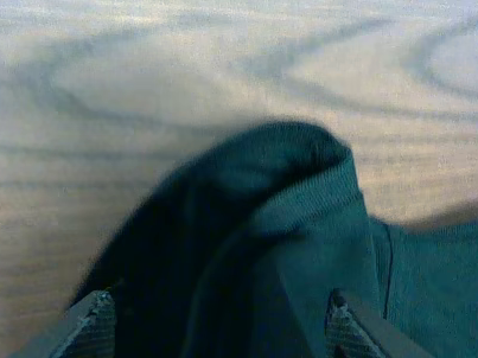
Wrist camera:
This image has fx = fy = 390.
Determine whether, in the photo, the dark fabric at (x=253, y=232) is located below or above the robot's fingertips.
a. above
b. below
a

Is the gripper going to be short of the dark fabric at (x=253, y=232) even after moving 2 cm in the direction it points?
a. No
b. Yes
b

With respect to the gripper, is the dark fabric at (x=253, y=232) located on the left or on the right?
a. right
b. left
a

